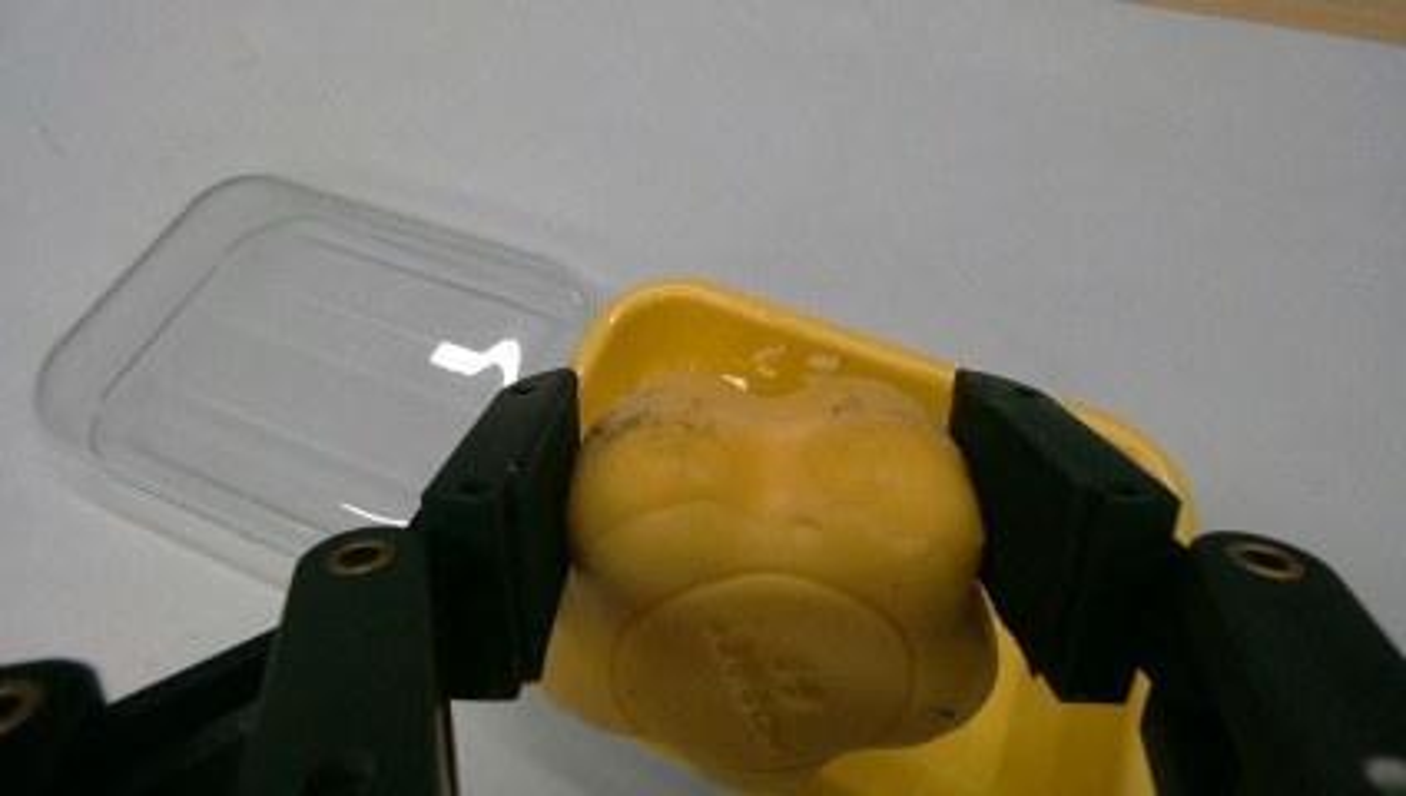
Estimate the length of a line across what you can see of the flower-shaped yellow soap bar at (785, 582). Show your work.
Real size: about 4.8 cm
Opposite edges: (576, 574), (980, 590)
Size in pixels = sqrt((980 - 576)^2 + (590 - 574)^2) = 404 px
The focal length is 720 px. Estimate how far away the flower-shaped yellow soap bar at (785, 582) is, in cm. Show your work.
Depth = focal length * real size / size in pixels = 720 * 4.8 / 404 = 8.6 cm
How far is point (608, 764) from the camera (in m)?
0.153
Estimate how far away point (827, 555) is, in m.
0.077
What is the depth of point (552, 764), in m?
0.154
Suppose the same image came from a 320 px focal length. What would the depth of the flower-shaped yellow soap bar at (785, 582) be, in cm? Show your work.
Depth = focal length * real size / size in pixels = 320 * 4.8 / 404 = 3.8 cm
